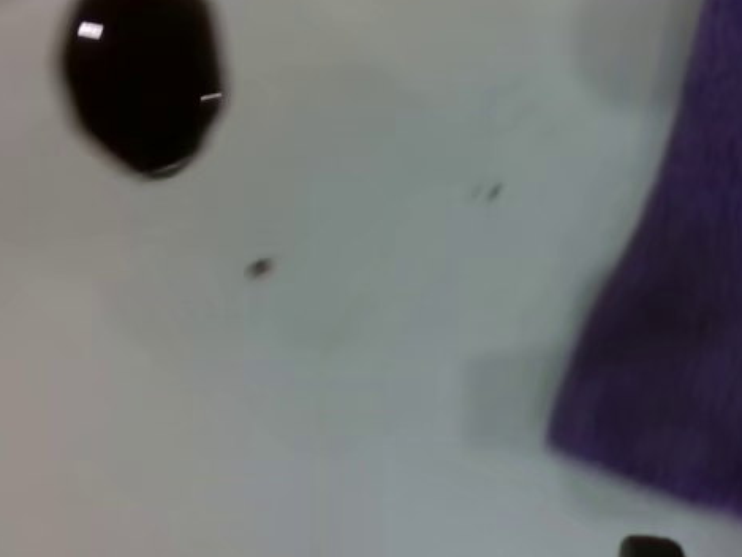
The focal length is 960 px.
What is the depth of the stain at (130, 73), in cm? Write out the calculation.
Physical size ≈ 3.6 cm
Endpoints: (65, 83), (218, 61)
Size in pixels = √((218 - 65)² + (83 - 61)²) = 155 px
Distance = focal length · physical size / size in pixels = 960 · 3.6 / 155 = 22.3 cm
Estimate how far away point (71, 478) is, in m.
0.237
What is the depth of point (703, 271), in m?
0.205
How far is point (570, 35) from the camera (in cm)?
20.7
